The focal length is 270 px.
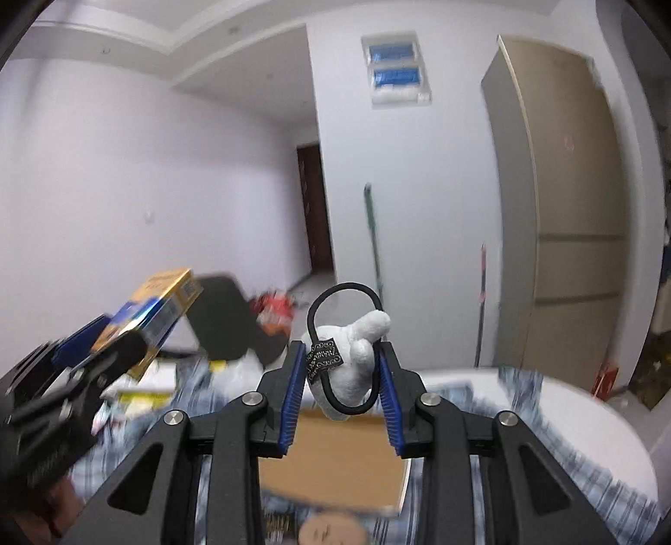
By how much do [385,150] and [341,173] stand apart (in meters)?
0.27

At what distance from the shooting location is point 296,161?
4124 millimetres

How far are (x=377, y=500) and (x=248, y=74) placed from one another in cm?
273.1

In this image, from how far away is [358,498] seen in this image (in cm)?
26.5

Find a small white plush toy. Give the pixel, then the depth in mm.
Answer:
[354, 359], 103 mm

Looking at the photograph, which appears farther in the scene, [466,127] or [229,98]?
[229,98]

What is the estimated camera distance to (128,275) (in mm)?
1389

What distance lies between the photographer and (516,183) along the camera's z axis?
0.91 meters

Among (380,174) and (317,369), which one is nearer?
(317,369)

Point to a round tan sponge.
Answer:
[330, 532]

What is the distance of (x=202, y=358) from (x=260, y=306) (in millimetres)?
1974

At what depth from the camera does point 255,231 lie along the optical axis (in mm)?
2984

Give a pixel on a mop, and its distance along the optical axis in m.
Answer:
(373, 234), 1.419 m

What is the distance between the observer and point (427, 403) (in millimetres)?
71

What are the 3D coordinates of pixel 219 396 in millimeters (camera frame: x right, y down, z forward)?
(-226, 239, 440)

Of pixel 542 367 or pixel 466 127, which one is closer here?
pixel 542 367

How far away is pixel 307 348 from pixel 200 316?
3.619 feet

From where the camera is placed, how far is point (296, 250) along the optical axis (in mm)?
4052

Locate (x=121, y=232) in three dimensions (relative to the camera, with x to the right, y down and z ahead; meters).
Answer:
(-1.416, -0.280, 1.323)

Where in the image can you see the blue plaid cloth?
(590, 480)

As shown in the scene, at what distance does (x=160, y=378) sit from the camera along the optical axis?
19.36 inches
